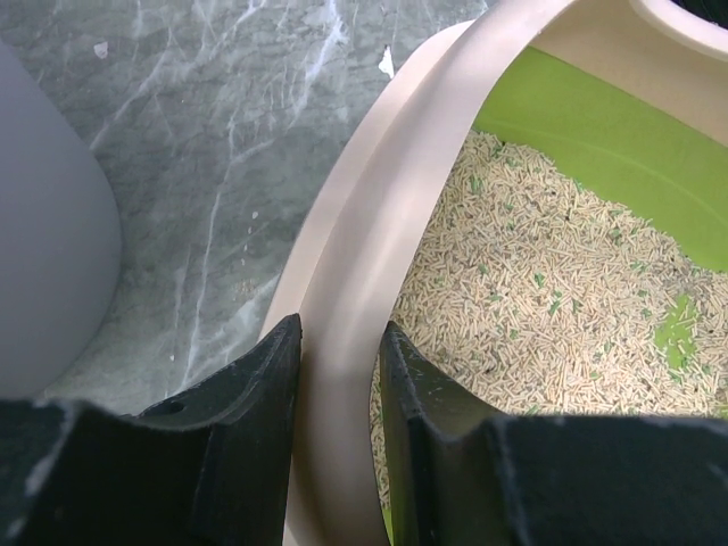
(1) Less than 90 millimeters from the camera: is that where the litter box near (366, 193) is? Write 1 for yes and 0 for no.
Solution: 0
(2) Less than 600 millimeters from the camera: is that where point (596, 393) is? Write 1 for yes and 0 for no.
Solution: 1
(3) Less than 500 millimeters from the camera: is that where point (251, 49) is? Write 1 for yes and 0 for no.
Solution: 1
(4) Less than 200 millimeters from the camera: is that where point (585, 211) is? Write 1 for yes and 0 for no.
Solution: 0
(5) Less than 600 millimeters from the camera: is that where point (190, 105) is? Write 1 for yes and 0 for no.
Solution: 1
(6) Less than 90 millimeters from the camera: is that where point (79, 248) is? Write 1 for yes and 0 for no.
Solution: 0
